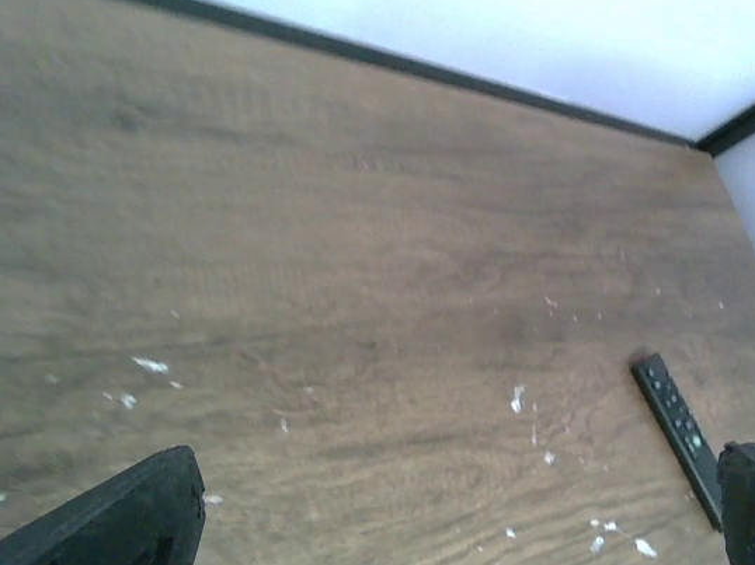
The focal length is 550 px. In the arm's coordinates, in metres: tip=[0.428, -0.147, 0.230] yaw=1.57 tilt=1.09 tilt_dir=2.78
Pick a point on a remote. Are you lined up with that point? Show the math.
Remote: at (656, 383)
Where the gripper would land if lowered vertically: (195, 561)
Gap right in the picture: about 0.338 m
Gap up in the picture: about 0.149 m
Picture right, in the arm's axes = (cos(yaw), sin(yaw)) = (cos(1.57), sin(1.57)) = (0.001, 1.000)
Picture up, in the arm's axes = (-sin(yaw), cos(yaw)) = (-1.000, 0.001)
Move = gap right * picture right + gap up * picture up = 0.338 * (0.001, 1.000) + 0.149 * (-1.000, 0.001) = (-0.149, 0.338) m
Goal = tip + move = (0.428, -0.147) + (-0.149, 0.338) = (0.279, 0.191) m
Distance to move = sqrt((-0.149)^2 + 0.338^2) = 0.369 m
Lined up (within 0.02 m)? 0.369 >= 0.02, so no
